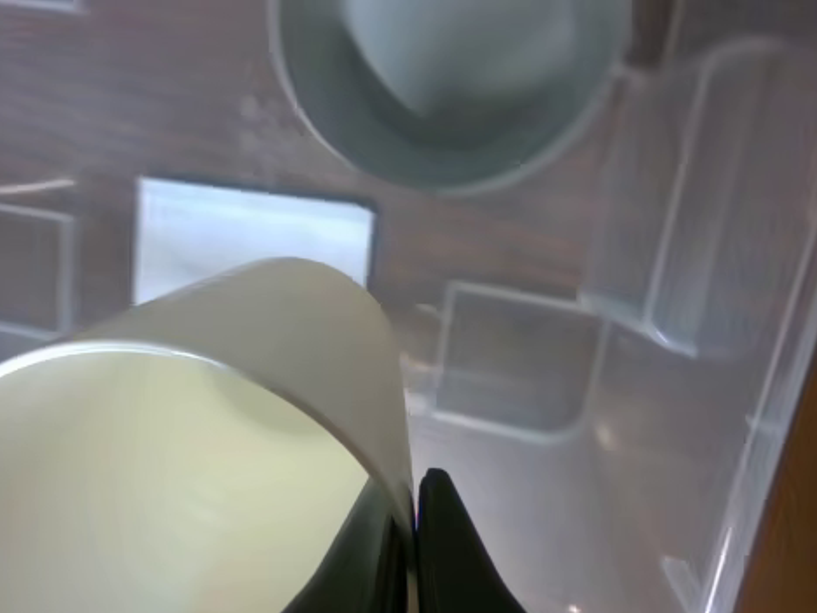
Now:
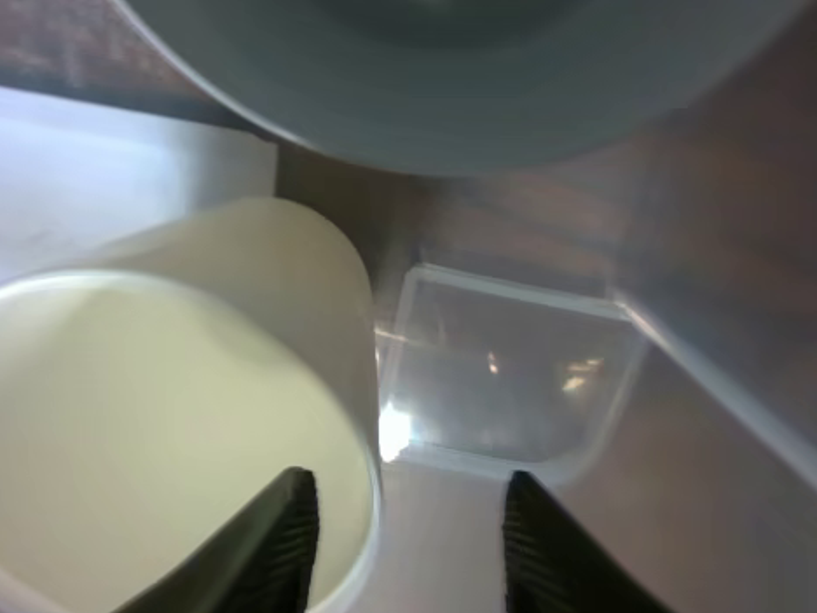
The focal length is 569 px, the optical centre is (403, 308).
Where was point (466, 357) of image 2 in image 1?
[491, 344]
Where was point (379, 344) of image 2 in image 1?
[434, 337]
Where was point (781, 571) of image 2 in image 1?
[762, 534]
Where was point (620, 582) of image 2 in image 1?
on the gripper
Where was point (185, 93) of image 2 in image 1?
[326, 188]
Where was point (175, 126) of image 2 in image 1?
[321, 206]
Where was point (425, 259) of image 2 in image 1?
[460, 278]
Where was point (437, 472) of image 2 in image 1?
[477, 435]
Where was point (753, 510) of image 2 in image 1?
[723, 472]
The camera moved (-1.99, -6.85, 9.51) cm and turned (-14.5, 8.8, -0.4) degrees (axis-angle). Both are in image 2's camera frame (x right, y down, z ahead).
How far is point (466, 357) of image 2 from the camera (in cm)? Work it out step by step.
Same point in image 1: (491, 344)
Lens distortion: small
Corrected for the turn = (491, 344) rotated by (14.5, -8.8, 0.4) degrees = (403, 199)
Parallax in y = 199 - 357 = -158 px
Pixels from centre = 199 - 308 = -109 px
Depth = (focal length * move down - pixels from centre * move ahead) / parallax = (569 * (-6.85) - (-109) * 9.51) / (-158) = (-3897.65 - (-1036.59)) / (-158) = -2861.06 / (-158) = 18.1 cm
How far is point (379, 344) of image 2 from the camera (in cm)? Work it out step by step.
Same point in image 1: (434, 337)
Lens distortion: small
Corrected for the turn = (434, 337) rotated by (14.5, -8.8, 0.4) degrees = (346, 191)
Parallax in y = 191 - 344 = -153 px
Pixels from centre = 191 - 308 = -117 px
Depth = (focal length * move down - pixels from centre * move ahead) / parallax = (569 * (-6.85) - (-117) * 9.51) / (-153) = (-3897.65 - (-1112.67)) / (-153) = -2784.98 / (-153) = 18.2 cm
